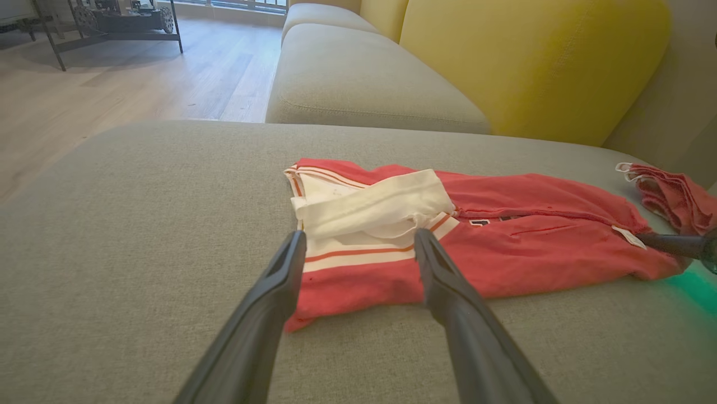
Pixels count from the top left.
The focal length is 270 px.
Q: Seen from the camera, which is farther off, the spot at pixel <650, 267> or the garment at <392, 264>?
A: spot at pixel <650, 267>
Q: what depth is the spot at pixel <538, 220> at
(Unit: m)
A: 0.275
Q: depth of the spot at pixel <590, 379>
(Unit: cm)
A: 19.3
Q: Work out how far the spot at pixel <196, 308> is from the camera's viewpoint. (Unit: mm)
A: 184
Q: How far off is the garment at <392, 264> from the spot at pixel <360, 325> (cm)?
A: 4.9
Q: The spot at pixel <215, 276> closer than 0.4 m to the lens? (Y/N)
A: Y.
